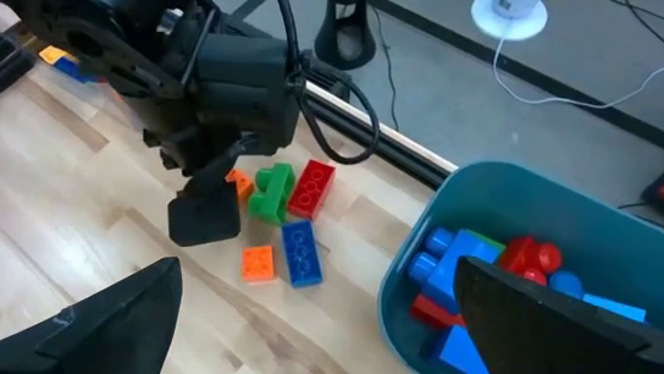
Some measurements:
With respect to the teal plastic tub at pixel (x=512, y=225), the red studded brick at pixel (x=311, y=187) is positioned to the left in the frame.
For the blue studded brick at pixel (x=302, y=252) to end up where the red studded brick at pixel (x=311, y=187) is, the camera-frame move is 12 mm right, 69 mm up and 32 mm forward.
